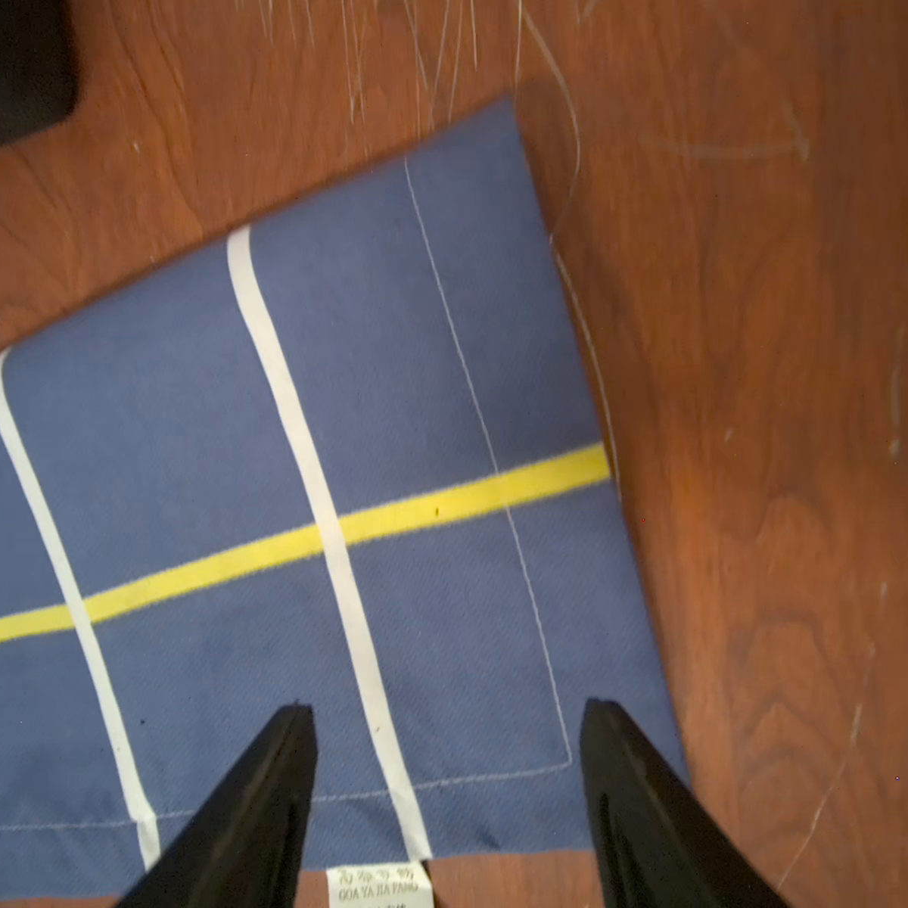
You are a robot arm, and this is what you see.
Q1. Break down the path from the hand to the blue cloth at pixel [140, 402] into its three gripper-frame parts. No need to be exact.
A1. 12 centimetres left, then 2 centimetres up, then 11 centimetres forward

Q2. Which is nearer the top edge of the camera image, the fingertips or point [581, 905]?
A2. the fingertips

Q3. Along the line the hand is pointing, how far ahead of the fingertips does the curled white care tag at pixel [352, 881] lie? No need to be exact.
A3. ~4 centimetres

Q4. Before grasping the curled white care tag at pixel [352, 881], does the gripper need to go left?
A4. yes

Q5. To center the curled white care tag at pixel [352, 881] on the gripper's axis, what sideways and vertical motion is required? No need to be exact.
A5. 4 centimetres left, then 13 centimetres down

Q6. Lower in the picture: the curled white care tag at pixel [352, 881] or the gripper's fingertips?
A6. the curled white care tag at pixel [352, 881]

